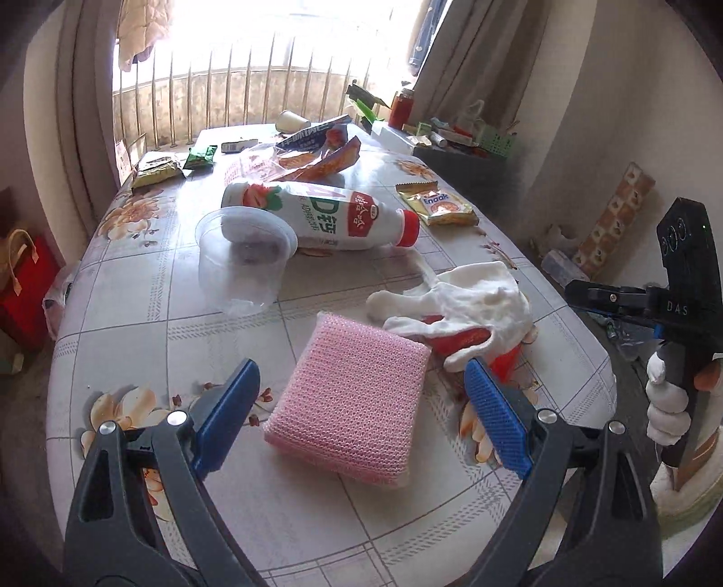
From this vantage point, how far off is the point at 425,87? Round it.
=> The distance between the lens and the point at 425,87 is 99 centimeters.
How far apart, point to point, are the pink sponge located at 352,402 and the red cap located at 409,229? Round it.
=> The estimated distance from the red cap located at 409,229 to the pink sponge located at 352,402 is 19 centimeters.
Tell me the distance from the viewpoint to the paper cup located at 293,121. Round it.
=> The range from the camera to the paper cup located at 293,121 is 64 centimeters.
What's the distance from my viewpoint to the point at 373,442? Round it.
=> By my estimate, the point at 373,442 is 13 centimeters from the camera.
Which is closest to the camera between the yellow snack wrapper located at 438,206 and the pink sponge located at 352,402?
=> In this photo, of the yellow snack wrapper located at 438,206 and the pink sponge located at 352,402, the one closer to the camera is the pink sponge.
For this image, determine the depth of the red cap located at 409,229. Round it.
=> The distance between the camera and the red cap located at 409,229 comes out to 27 centimeters.
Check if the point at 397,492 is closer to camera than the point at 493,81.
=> yes
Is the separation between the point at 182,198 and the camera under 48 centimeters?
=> yes
